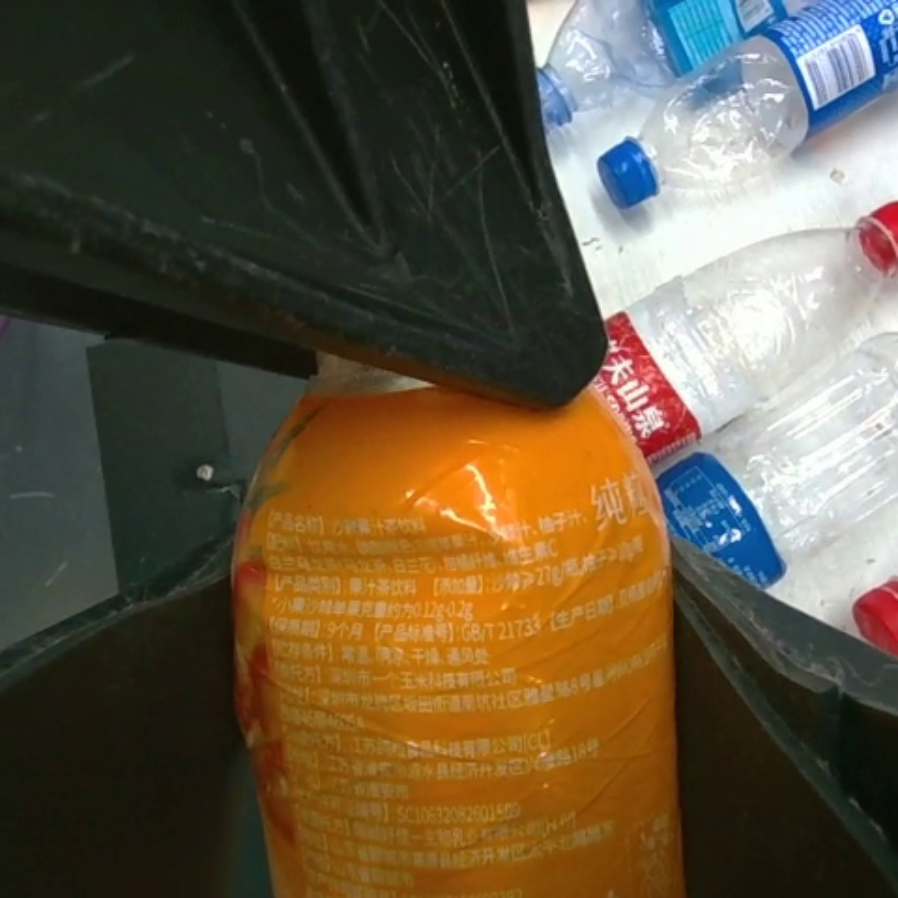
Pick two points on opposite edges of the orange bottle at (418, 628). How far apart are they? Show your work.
True size: about 5.5 cm
Edge pixels: (236, 628), (670, 628)
Apparent size = 670 - 236 = 434 px
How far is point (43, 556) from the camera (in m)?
0.427
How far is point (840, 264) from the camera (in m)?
0.364
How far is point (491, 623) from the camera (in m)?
0.090
